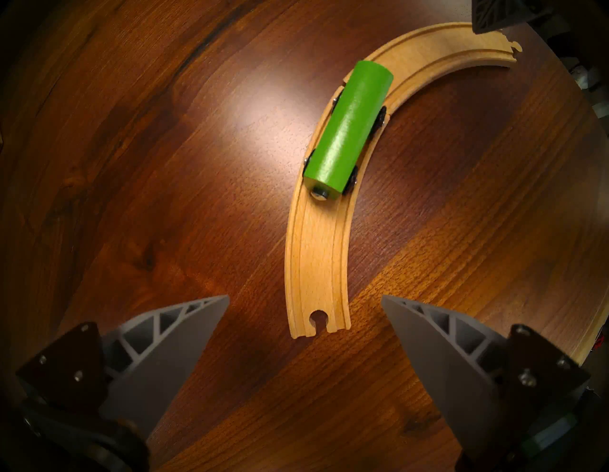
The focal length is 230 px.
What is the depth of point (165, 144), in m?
0.161
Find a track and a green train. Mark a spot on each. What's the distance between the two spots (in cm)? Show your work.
Track: pixel (424, 54), depth: about 14.1 cm
Green train: pixel (358, 112), depth: about 11.9 cm
Gap across the image: about 8.4 cm
Depth gap = 14.1 - 11.9 = 2.2 cm
Straight-line distance = sqrt(gap across the image^2 + depth gap^2) = sqrt(8.4^2 + 2.2^2) = 8.7 cm
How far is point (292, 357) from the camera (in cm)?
16.1
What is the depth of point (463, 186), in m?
0.153
